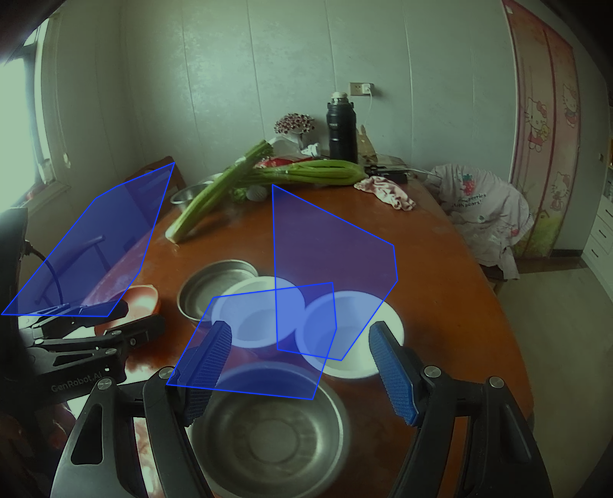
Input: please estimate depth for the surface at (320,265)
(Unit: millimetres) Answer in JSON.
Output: {"answer_mm": 397}
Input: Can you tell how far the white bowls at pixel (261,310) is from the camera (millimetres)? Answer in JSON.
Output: {"answer_mm": 317}
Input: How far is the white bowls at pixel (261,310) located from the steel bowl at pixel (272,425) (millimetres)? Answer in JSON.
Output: {"answer_mm": 158}
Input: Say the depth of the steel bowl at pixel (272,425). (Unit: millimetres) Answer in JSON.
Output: {"answer_mm": 194}
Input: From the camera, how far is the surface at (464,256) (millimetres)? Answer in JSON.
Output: {"answer_mm": 370}
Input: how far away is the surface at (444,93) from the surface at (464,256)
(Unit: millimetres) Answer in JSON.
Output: {"answer_mm": 1067}
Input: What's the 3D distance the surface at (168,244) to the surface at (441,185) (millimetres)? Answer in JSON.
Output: {"answer_mm": 1136}
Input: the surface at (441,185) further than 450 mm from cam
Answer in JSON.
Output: {"answer": true}
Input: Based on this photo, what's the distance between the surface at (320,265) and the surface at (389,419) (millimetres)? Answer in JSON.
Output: {"answer_mm": 265}
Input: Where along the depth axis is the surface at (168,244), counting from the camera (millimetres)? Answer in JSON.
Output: {"answer_mm": 527}
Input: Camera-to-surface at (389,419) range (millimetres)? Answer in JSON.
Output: {"answer_mm": 186}
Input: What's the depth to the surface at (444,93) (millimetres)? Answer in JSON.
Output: {"answer_mm": 823}
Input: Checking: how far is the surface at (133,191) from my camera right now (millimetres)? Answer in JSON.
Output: {"answer_mm": 942}
